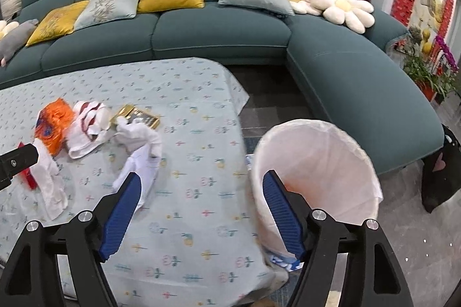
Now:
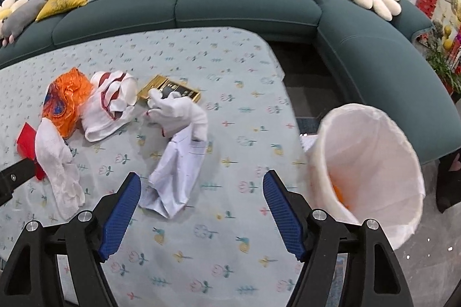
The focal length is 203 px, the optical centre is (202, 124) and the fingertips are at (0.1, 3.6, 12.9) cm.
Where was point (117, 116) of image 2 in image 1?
[93, 138]
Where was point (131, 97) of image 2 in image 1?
[105, 123]
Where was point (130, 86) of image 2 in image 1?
[104, 114]
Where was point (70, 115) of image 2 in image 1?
[57, 137]
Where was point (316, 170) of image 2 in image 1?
[252, 179]
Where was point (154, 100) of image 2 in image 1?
[119, 125]
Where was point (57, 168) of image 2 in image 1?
[46, 178]
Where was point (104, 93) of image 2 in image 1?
[84, 119]
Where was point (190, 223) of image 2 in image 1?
[146, 221]
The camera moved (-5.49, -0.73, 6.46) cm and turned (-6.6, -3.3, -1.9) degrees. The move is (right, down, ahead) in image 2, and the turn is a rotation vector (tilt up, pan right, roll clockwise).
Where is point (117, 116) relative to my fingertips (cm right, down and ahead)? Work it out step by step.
Same point in image 1: (93, 138)
Lens distortion: too large to triangulate
Depth ≈ 28.8 cm
Right of the camera ≈ -13.0 cm
Down from the camera ≈ -1.1 cm
Offset = (right, down, depth) - fingertips = (-13.0, -1.1, 28.8) - (0.1, 3.6, 12.9) = (-13.1, -4.7, 15.9) cm
If I closed now, would that point be between the fingertips? no
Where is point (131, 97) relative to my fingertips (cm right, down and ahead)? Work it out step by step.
Same point in image 1: (105, 123)
Lens distortion: too large to triangulate
Depth ≈ 30.5 cm
Right of the camera ≈ -11.3 cm
Down from the camera ≈ -4.2 cm
Offset = (right, down, depth) - fingertips = (-11.3, -4.2, 30.5) - (0.1, 3.6, 12.9) = (-11.4, -7.8, 17.6) cm
If I closed now, would that point be between the fingertips? no
